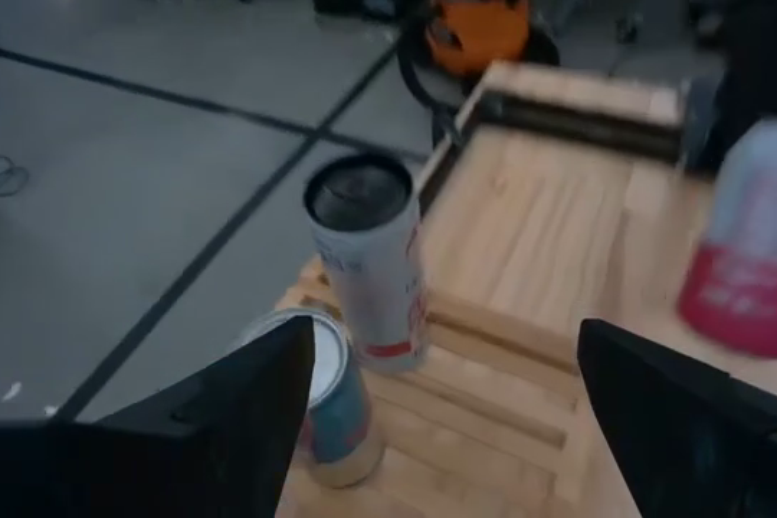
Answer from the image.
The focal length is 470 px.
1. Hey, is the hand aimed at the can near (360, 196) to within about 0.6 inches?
No.
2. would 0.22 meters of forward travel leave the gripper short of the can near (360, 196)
No.
